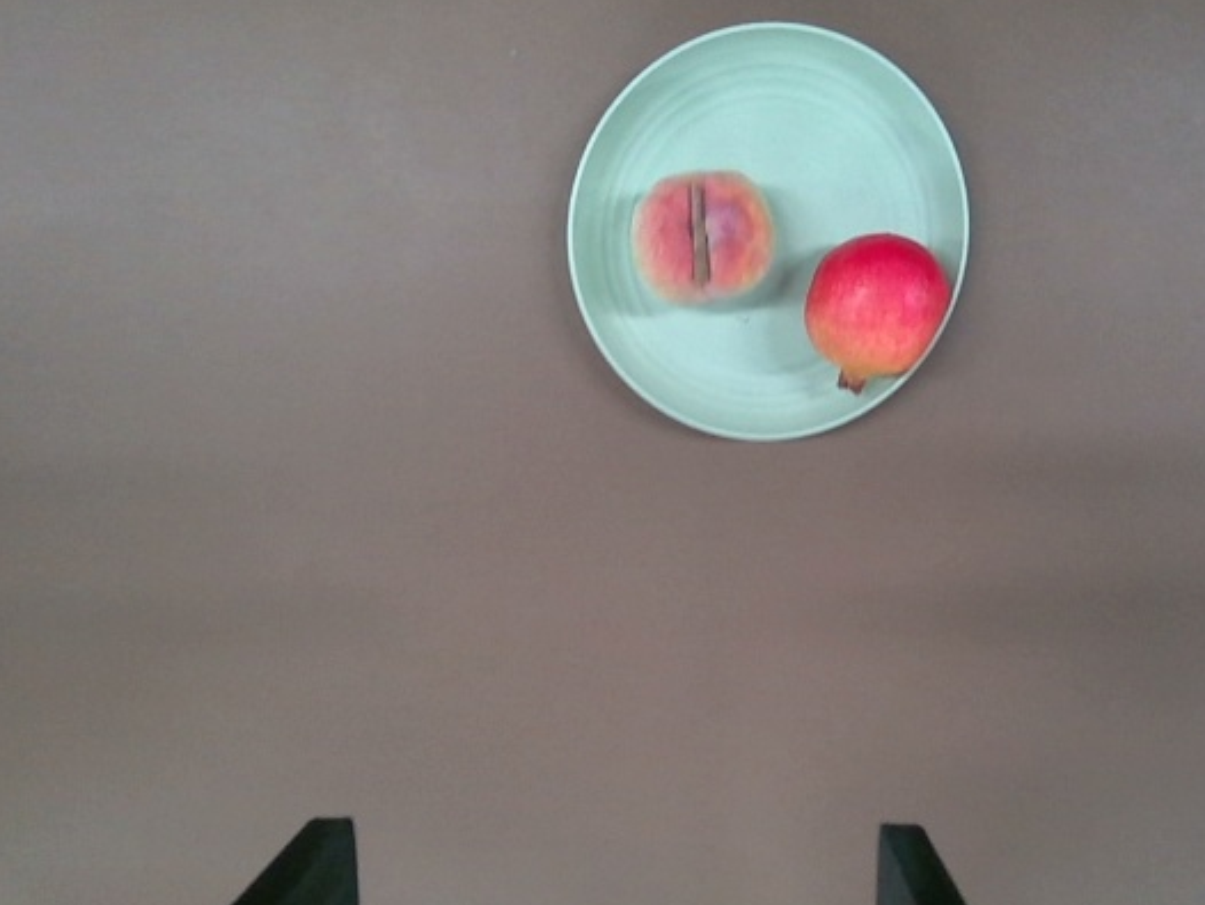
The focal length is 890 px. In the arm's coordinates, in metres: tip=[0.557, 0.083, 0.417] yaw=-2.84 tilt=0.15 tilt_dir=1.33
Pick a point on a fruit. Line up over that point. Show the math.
Fruit: at (878, 298)
Going straight down, the gripper lands at: (710, 458)
Gap right in the image ≈ 0.091 m
Gap up in the image ≈ 0.096 m
Image right, in the arm's axes = (cos(yaw), sin(yaw)) = (cos(-2.84), sin(-2.84)) = (-0.955, -0.297)
Image up, in the arm's axes = (-sin(yaw), cos(yaw)) = (0.297, -0.955)
Move = gap right × image right + gap up × image up = 0.091 × (-0.955, -0.297) + 0.096 × (0.297, -0.955) = (-0.058, -0.119) m
Target = tip + move = (0.557, 0.083) + (-0.058, -0.119) = (0.499, -0.036) m
Distance to move = √((-0.058)² + (-0.119)²) = 0.132 m
Already lined up (within 0.02 m)? 0.132 ≥ 0.02, so no
